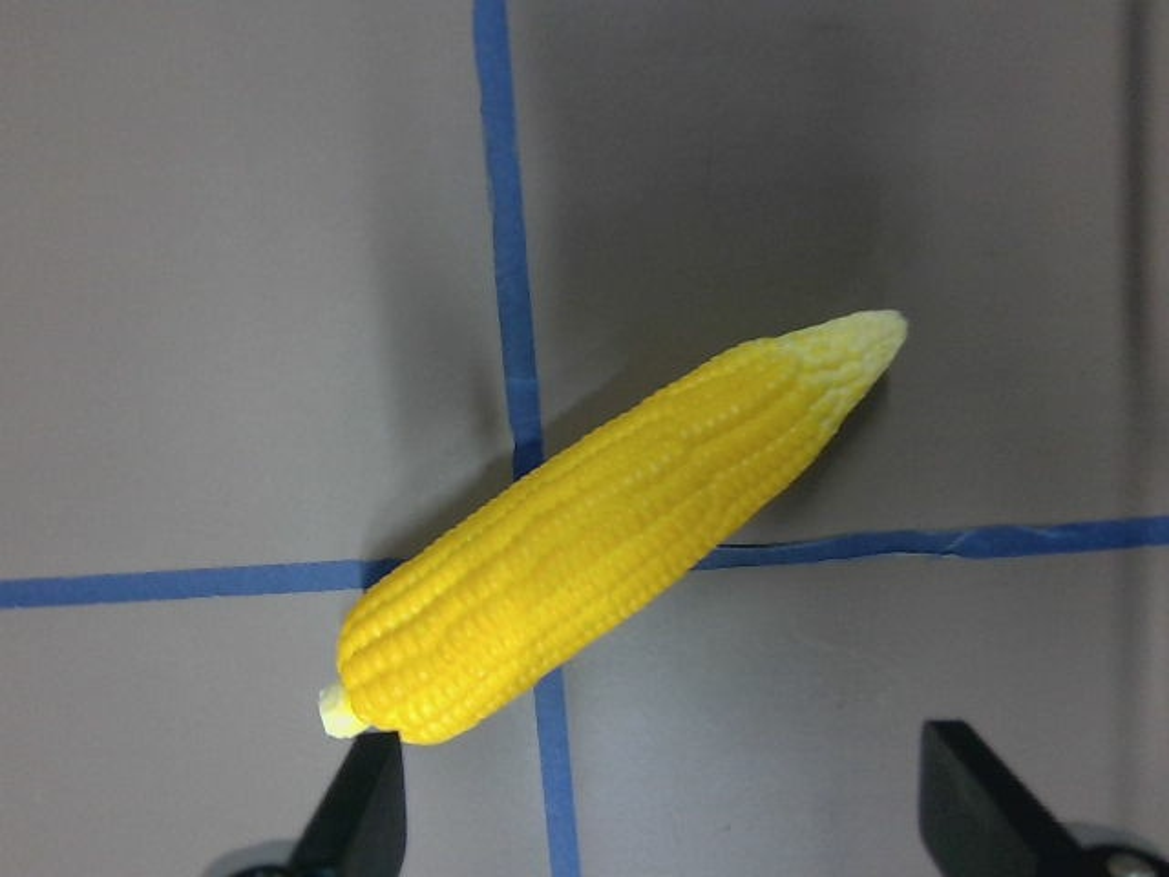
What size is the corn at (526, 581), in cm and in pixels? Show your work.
Physical size ≈ 19.8 cm
Edges: (325, 727), (897, 315)
Size in the image = √((897 − 325)² + (727 − 315)²) = 705 px
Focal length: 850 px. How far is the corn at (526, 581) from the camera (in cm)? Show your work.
Depth = focal length × physical size / size in the image = 850 × 19.8 / 705 = 23.9 cm
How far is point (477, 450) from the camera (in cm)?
26.5
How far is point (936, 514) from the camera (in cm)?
26.8
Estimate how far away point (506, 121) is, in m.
0.25
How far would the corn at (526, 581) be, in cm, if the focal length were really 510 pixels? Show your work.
Depth = focal length × physical size / size in the image = 510 × 19.8 / 705 = 14.3 cm
